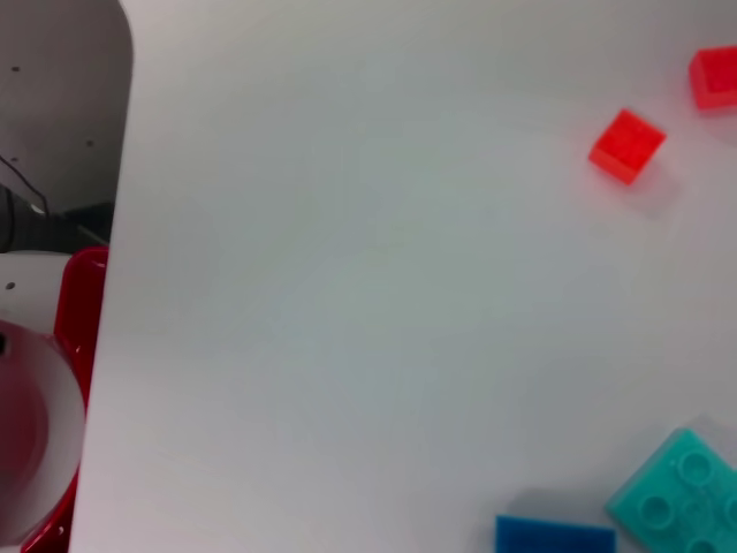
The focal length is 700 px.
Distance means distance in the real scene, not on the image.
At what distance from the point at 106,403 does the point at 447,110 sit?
0.146m

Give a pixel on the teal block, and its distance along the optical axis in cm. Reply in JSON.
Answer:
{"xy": [677, 491], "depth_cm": 19.5}

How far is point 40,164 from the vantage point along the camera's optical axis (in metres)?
0.980

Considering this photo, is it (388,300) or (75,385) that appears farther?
(75,385)

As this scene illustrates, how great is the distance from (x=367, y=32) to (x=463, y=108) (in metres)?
0.044

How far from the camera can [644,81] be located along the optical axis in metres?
0.230

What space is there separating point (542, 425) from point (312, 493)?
7.2 centimetres

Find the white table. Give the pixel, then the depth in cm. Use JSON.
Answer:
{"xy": [344, 289], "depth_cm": 22.4}

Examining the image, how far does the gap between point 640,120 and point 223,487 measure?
0.169 m

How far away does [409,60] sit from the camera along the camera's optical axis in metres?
0.240

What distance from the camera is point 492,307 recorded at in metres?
0.218

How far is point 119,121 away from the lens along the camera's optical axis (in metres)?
0.894

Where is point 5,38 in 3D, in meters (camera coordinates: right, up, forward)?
(-0.379, 0.246, 0.719)

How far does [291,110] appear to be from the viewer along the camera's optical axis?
240 millimetres

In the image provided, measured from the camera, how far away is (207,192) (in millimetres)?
236

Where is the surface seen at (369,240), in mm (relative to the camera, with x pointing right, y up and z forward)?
(-2, 13, 227)

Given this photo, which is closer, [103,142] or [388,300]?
[388,300]

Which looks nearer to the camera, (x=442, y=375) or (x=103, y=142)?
(x=442, y=375)

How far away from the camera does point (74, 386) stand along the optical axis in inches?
27.65
